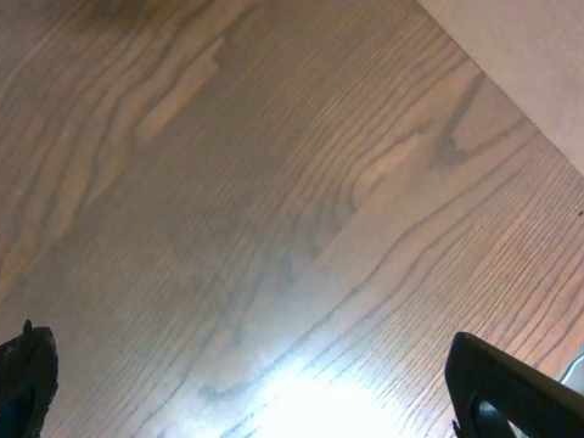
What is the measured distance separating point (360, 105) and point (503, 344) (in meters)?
0.28

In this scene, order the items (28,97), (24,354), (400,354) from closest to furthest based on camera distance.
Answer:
1. (24,354)
2. (28,97)
3. (400,354)

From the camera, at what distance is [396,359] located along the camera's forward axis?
38.8 cm

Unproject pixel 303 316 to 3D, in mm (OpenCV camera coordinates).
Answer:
(10, 90, 366)

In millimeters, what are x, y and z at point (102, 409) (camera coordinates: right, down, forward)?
(-165, 166, 327)

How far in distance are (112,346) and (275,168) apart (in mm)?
212

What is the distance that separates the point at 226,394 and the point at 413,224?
23.4 cm

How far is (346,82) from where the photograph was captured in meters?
0.37

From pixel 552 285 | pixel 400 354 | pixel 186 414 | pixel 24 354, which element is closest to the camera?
pixel 24 354

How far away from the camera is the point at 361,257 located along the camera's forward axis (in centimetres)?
37.8

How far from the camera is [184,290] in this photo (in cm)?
34.1

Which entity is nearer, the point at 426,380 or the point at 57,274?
the point at 57,274

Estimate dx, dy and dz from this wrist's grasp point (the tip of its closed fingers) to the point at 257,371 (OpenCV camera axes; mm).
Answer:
(-22, 104, 263)

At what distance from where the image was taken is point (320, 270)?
0.37 m

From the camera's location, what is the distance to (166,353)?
0.34m

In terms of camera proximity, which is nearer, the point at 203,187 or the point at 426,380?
the point at 203,187

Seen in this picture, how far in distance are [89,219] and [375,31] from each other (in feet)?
1.02

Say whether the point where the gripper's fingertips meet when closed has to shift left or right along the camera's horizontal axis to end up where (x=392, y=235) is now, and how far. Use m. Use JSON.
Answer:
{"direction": "right", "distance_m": 0.104}

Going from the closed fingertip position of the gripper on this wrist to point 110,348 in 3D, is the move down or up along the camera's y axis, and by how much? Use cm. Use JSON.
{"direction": "down", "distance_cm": 7.8}

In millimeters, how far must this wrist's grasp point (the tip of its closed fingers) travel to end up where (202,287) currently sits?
261

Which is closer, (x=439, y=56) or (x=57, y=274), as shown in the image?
(x=57, y=274)

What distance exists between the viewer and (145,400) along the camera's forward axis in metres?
0.34

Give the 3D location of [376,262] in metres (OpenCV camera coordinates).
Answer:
(0.078, 0.041, 0.381)

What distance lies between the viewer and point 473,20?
39.8cm

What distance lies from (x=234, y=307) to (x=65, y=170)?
188 millimetres

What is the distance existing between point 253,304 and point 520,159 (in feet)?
0.98

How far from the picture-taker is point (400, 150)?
38.5cm
